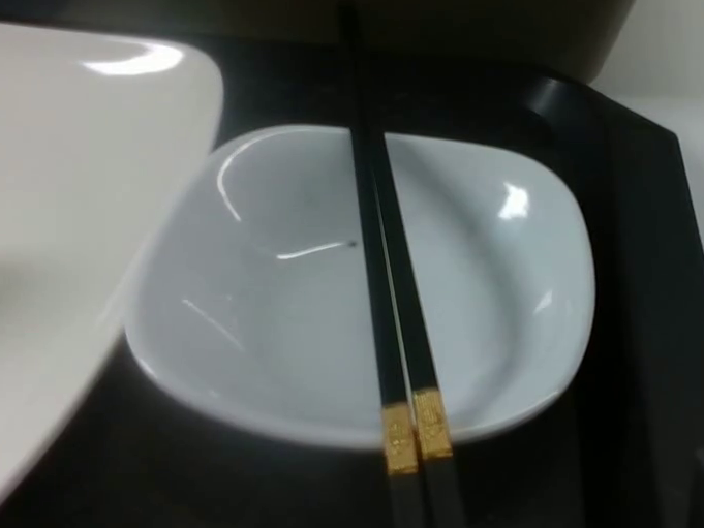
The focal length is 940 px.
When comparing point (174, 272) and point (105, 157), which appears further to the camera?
point (105, 157)

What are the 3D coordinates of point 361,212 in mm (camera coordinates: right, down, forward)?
(3, -15, 276)

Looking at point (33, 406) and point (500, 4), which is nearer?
point (33, 406)

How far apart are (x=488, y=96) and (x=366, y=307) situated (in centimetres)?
12.6

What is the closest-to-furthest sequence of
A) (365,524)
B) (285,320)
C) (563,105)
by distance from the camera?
(365,524), (285,320), (563,105)

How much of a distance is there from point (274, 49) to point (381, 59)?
1.69 inches

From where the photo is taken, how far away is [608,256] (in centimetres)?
27.5

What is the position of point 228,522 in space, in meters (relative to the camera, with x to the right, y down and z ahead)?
(-0.030, 0.063, 0.236)

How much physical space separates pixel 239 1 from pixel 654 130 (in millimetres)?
176

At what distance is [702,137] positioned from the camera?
367 millimetres

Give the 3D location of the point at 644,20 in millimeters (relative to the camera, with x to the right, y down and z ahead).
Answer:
(139, -117, 435)

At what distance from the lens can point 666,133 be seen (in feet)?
1.020

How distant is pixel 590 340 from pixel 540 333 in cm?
2.7

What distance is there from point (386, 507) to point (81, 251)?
119 millimetres

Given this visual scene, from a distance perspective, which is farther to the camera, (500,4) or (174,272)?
(500,4)

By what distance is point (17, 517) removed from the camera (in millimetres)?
240

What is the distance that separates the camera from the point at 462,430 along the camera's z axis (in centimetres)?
21.9

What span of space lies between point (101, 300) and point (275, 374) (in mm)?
53

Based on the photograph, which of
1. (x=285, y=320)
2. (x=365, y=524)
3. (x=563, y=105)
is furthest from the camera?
(x=563, y=105)

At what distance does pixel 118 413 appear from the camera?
26.2cm

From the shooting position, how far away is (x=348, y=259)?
0.296m

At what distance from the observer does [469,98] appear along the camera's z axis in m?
0.369

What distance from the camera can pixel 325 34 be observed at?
1.277 feet
